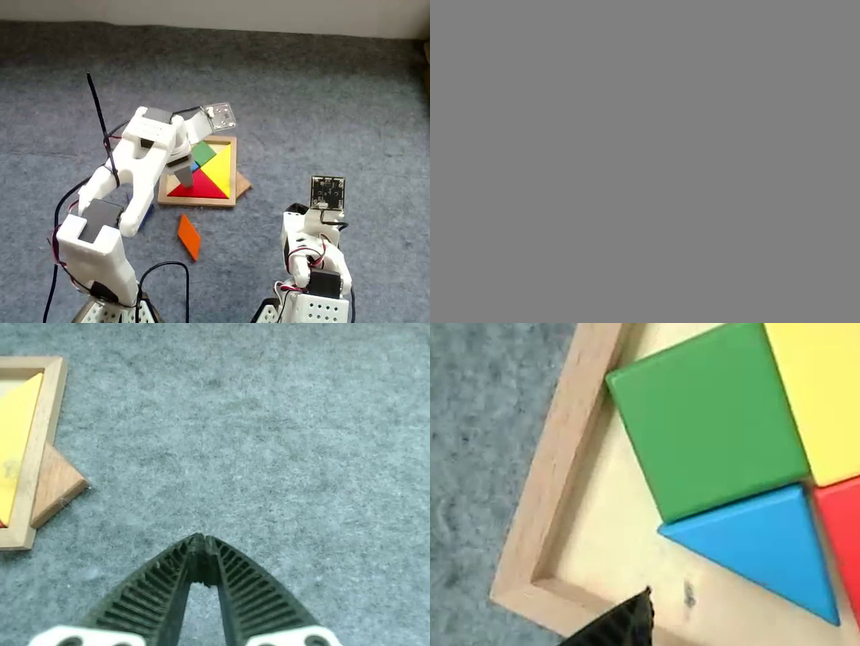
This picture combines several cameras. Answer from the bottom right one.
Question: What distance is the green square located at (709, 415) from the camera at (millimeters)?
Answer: Looks like 119 mm.

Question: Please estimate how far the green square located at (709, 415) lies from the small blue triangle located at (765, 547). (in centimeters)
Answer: Around 3 cm, point to point.

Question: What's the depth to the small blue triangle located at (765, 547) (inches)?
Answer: Depth: 5 in.

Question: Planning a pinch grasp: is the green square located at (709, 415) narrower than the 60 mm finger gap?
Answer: yes

